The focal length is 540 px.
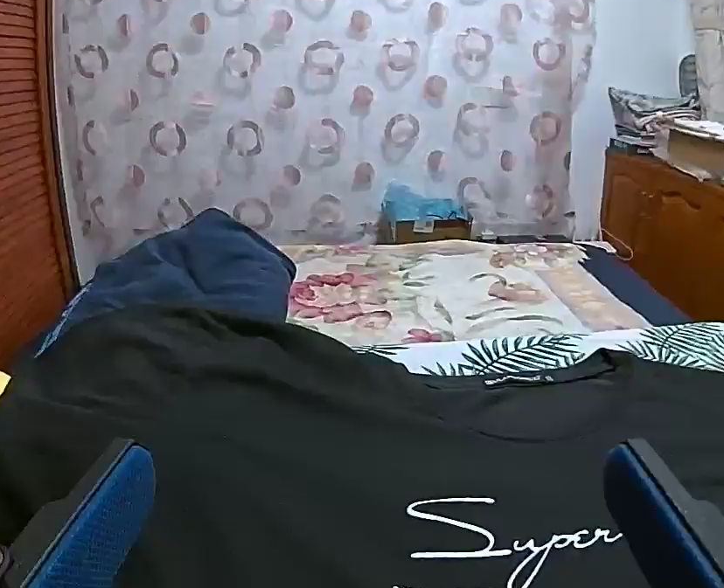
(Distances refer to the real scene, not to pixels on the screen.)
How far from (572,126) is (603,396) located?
1951 mm

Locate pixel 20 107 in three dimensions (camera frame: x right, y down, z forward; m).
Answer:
(-0.703, -0.382, 0.904)

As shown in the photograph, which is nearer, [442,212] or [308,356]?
[308,356]

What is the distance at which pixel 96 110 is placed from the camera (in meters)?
1.834

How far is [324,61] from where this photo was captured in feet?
6.174

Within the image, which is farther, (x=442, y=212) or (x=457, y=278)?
(x=442, y=212)

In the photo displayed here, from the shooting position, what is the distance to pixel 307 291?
1.230 meters

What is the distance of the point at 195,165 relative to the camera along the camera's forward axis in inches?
77.46

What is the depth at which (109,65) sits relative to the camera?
177.3cm

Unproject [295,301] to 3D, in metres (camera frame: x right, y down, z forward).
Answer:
(-0.144, 0.017, 1.182)

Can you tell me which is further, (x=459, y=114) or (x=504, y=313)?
(x=459, y=114)

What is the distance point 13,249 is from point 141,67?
1180 millimetres

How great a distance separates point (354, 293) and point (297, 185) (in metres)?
0.950

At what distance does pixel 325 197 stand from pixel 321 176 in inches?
3.33

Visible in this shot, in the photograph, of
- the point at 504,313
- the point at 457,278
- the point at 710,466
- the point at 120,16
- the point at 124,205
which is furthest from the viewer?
the point at 124,205

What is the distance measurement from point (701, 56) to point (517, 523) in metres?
2.211

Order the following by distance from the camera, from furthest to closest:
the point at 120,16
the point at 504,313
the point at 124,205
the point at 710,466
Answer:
the point at 124,205 > the point at 120,16 > the point at 504,313 > the point at 710,466

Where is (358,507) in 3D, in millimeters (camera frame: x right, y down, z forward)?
(-2, 114, 275)

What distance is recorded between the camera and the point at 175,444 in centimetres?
25.9

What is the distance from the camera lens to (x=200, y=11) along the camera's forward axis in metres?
1.745

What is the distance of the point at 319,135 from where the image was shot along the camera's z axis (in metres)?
1.988

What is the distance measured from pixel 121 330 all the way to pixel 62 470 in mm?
101

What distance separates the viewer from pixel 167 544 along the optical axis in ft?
0.747
